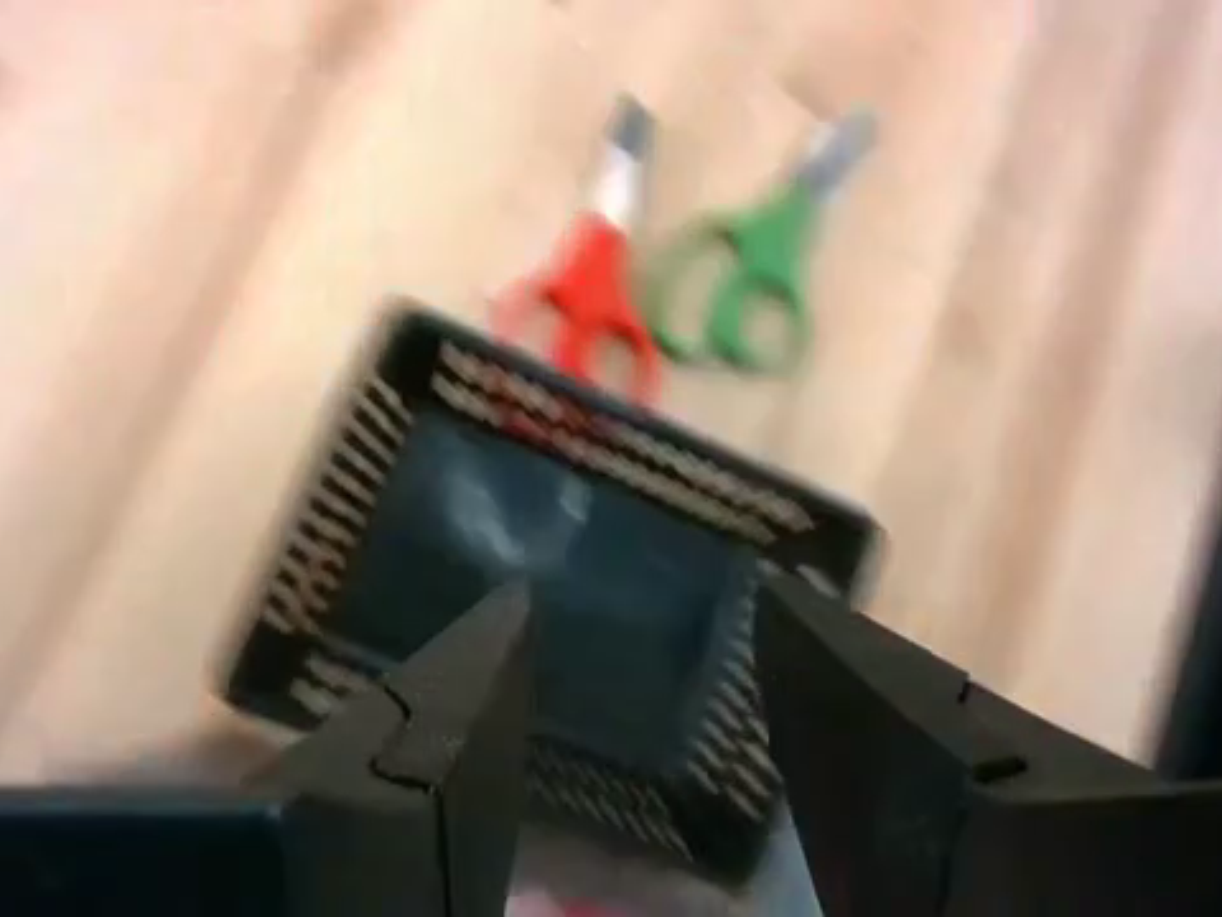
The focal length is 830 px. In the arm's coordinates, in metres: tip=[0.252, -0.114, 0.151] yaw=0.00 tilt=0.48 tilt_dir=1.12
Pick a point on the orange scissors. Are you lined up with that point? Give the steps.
Orange scissors: at (579, 284)
Going straight down, the gripper lands at: (493, 565)
Offset right in the picture ≈ 0.028 m
Offset up in the picture ≈ 0.094 m
Picture right, in the arm's axes = (cos(yaw), sin(yaw)) = (cos(0.00), sin(0.00)) = (1.000, 0.000)
Picture up, in the arm's axes = (-sin(yaw), cos(yaw)) = (0.000, 1.000)
Move = offset right * picture right + offset up * picture up = 0.028 * (1.000, 0.000) + 0.094 * (0.000, 1.000) = (0.028, 0.094) m
Target = tip + move = (0.252, -0.114) + (0.028, 0.094) = (0.280, -0.020) m
Distance to move = sqrt(0.028^2 + 0.094^2) = 0.098 m
Lined up (within 0.02 m)? 0.098 >= 0.02, so no
